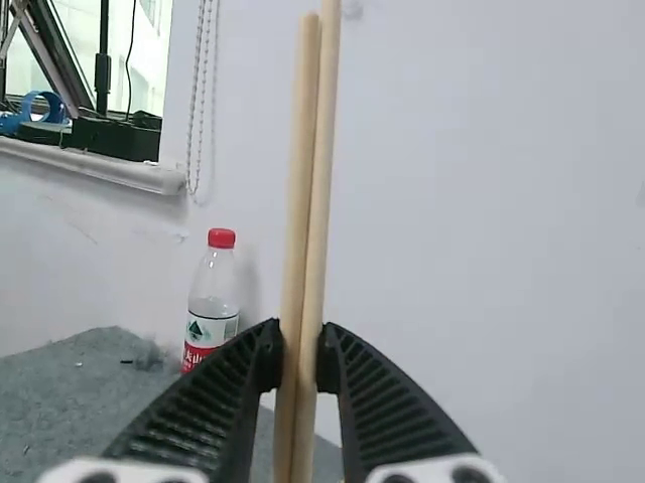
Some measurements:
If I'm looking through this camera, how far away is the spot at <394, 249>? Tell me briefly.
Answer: The spot at <394, 249> has a depth from the camera of 519mm.
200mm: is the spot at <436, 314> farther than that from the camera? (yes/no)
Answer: yes
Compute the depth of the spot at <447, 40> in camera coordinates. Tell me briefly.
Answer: The depth of the spot at <447, 40> is 473mm.
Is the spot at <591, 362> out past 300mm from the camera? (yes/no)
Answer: yes
